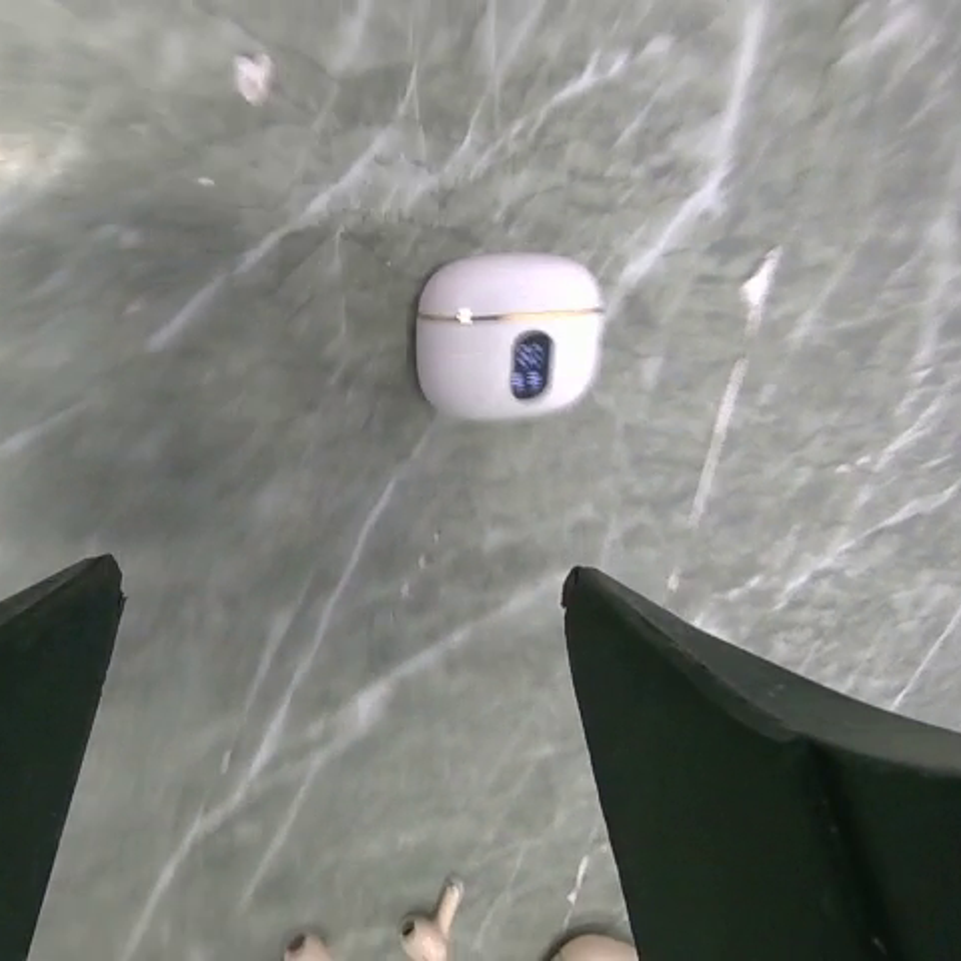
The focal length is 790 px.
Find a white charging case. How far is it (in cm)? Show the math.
Position in the image: (509, 325)
Edge pixels: (417, 337), (601, 337)
Apparent size = 601 − 417 = 184 px
Real size ≈ 5.2 cm
Distance from the camera = focal length × real size / apparent size = 790 × 5.2 / 184 = 22.3 cm
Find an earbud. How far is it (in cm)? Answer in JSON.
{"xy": [425, 931], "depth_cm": 28.1}
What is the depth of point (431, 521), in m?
0.240
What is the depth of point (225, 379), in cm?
20.4
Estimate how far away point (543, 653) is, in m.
0.273
